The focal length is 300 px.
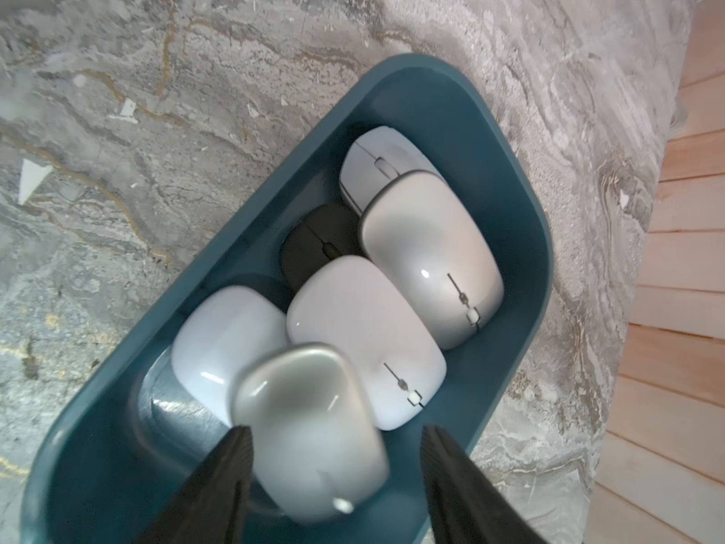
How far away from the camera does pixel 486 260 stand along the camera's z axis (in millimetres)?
183

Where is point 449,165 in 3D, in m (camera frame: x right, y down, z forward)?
(0.054, -0.063, 0.195)

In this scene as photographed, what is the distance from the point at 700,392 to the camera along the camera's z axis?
38.2 centimetres

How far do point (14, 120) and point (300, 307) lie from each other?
0.142m

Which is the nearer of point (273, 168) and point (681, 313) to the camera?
point (273, 168)

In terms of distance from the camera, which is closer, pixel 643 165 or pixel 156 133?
pixel 156 133

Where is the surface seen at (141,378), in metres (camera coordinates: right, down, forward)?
(-0.109, 0.049, 0.142)

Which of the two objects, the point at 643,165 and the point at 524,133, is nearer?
the point at 524,133

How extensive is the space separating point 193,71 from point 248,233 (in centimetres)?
8.1

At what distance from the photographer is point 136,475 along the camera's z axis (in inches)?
5.26

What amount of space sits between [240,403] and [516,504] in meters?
0.311

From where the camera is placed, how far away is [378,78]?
0.424 feet

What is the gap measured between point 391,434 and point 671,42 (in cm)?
54.3

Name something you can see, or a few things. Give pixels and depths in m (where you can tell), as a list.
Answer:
- dark teal storage box [530,281]: 0.204 m
- blurred silver-white mouse [307,423]

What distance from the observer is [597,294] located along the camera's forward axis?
36.0 cm

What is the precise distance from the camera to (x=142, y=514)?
0.123 meters

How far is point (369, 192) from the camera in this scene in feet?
0.583

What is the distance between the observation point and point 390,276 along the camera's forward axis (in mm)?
163
